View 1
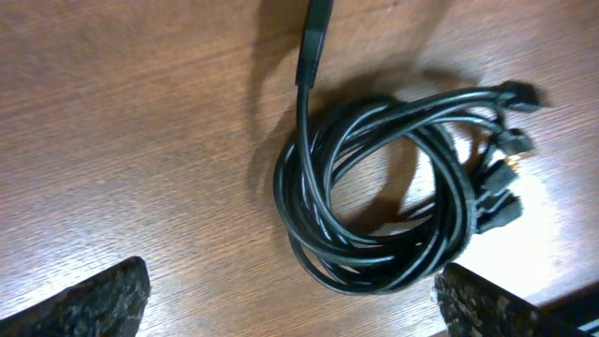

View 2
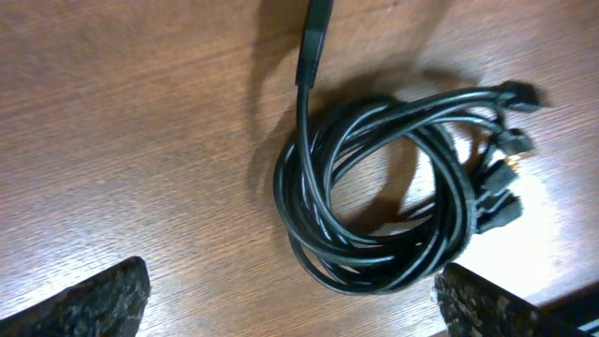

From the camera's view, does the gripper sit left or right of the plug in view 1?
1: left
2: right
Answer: 1
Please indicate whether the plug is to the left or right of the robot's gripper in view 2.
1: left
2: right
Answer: 2
